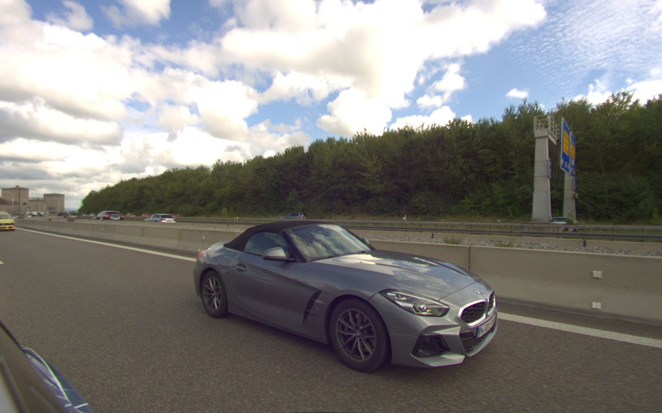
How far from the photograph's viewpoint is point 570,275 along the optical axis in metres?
4.91

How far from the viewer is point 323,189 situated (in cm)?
6497

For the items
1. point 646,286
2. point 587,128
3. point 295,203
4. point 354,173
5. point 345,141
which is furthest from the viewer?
point 295,203

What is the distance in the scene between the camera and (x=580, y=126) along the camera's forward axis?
132ft

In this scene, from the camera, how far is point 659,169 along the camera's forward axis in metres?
37.2

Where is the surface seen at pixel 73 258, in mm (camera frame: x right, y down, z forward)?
(-7960, 1629, 10839)

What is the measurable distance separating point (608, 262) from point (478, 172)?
46449 mm

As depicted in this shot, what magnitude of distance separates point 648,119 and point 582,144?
8.01 metres

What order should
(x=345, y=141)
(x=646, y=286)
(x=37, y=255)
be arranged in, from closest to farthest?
(x=646, y=286) < (x=37, y=255) < (x=345, y=141)

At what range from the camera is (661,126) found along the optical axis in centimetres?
3524

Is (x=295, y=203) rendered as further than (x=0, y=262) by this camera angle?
Yes

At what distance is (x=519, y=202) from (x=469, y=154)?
12.4 metres

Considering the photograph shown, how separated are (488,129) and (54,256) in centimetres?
4903

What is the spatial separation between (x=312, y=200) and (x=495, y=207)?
32.7m

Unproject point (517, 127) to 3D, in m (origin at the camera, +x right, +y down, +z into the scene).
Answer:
(25.17, -9.92, 45.18)

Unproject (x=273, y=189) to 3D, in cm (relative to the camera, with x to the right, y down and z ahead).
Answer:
(-1147, -339, 7477)

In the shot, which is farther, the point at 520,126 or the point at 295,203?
the point at 295,203

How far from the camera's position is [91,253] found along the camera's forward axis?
39.3ft

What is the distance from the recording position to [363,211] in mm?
58239

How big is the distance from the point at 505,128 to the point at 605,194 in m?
13.5

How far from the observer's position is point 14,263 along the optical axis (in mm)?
9900

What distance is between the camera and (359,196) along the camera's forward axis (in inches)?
2441

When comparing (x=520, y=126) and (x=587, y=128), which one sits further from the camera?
(x=520, y=126)
